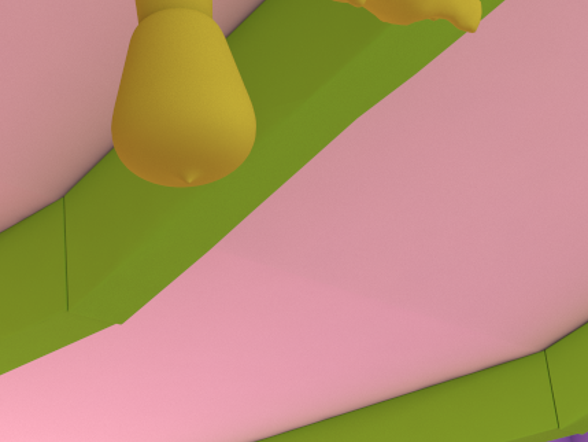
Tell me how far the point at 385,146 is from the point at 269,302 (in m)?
0.72

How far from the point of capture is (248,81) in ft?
7.67

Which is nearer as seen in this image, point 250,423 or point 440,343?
point 440,343

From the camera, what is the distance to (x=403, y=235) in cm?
324

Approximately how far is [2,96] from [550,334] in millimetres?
2260

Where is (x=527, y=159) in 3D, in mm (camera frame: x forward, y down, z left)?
(3118, -152, -587)

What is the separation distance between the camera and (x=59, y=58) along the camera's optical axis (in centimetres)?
233

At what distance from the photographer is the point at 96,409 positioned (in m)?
4.23

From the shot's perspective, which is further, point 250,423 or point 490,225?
point 250,423

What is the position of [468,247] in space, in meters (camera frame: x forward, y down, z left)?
(3.40, 0.08, -0.48)

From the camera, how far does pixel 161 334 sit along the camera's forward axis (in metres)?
3.57

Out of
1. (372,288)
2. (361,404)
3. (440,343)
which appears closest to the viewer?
(372,288)

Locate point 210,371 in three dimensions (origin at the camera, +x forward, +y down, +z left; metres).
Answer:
(3.95, 0.49, 0.27)

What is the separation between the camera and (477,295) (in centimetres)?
365

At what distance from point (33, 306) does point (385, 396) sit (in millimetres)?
2066

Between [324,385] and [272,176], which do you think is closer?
[272,176]

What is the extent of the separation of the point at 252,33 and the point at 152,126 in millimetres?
1583

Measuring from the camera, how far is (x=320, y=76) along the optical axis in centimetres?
221

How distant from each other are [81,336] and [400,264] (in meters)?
1.01

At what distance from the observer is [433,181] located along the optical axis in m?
3.07

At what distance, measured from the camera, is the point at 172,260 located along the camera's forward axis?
8.22ft

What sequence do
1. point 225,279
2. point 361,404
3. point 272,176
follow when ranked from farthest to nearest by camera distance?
1. point 361,404
2. point 225,279
3. point 272,176

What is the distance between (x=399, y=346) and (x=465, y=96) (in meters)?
1.28
